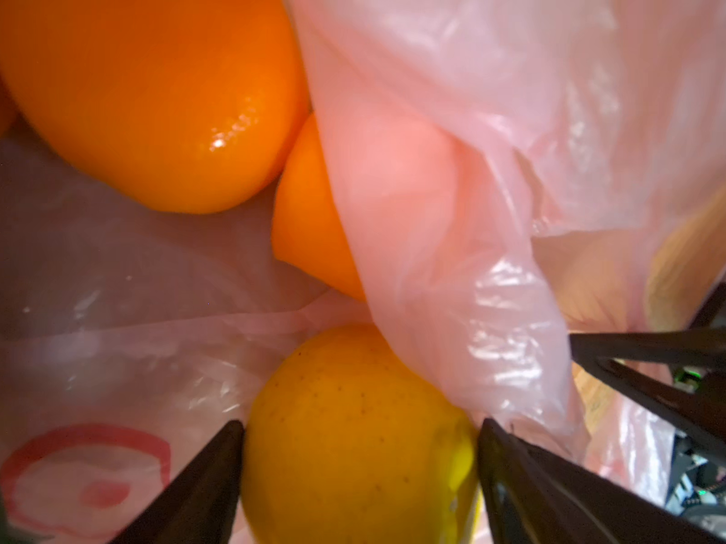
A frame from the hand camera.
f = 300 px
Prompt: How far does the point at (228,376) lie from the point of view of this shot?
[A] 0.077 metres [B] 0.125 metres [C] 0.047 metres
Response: B

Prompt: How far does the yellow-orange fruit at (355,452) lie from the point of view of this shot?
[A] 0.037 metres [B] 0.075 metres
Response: B

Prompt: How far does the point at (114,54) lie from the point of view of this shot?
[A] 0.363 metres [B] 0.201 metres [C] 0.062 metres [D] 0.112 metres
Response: C

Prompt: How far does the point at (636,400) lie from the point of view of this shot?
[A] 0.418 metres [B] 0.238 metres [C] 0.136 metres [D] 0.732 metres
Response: C

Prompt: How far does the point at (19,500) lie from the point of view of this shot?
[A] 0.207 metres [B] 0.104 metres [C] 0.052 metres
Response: B

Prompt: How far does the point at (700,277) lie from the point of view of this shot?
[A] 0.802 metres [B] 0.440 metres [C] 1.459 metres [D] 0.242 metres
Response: D

